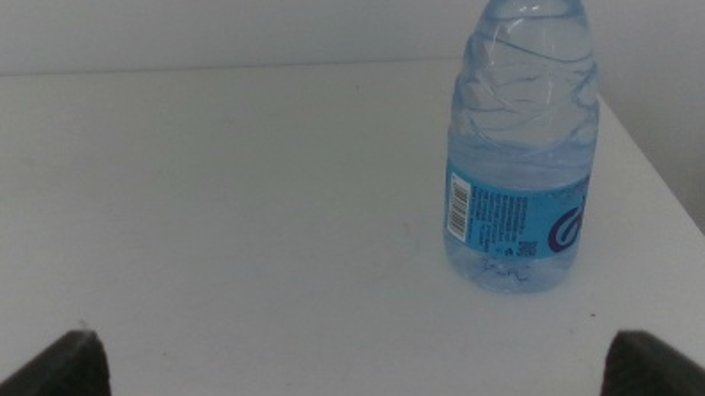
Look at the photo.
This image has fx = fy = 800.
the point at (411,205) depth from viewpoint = 18.5 in.
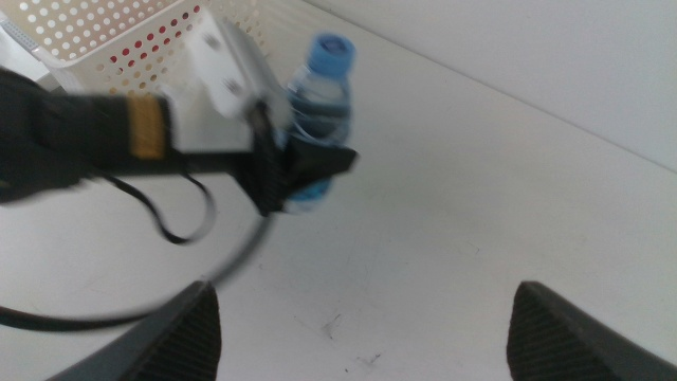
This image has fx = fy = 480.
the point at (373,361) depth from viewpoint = 16.9 in.
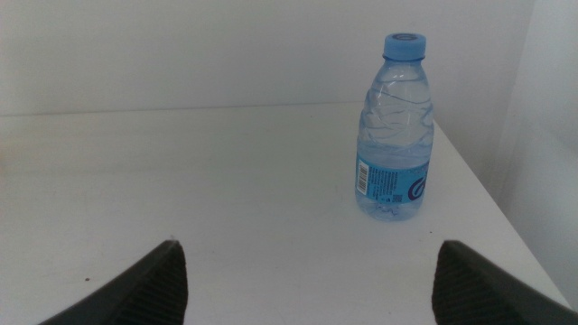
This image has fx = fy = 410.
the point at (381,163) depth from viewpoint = 14.1 in.
